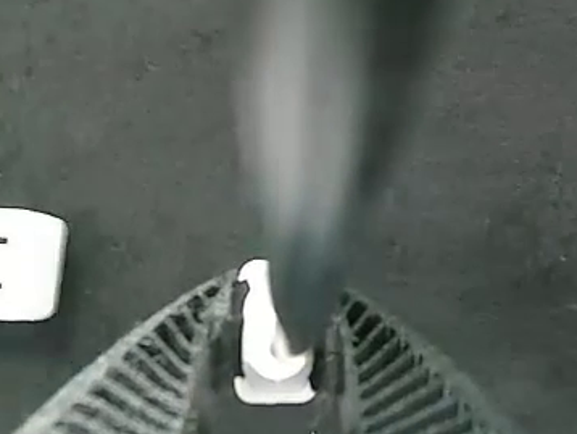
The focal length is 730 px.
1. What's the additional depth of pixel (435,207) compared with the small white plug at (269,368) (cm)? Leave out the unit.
7.6
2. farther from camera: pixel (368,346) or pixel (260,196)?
pixel (260,196)
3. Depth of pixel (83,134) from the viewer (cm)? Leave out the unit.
21.2
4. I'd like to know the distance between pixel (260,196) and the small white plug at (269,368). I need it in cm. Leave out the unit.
8.7
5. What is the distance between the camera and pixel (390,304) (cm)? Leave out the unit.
20.0
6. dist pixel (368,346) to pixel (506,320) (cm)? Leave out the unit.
10.0
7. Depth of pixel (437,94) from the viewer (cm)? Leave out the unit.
20.1
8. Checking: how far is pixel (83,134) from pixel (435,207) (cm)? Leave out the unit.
10.2
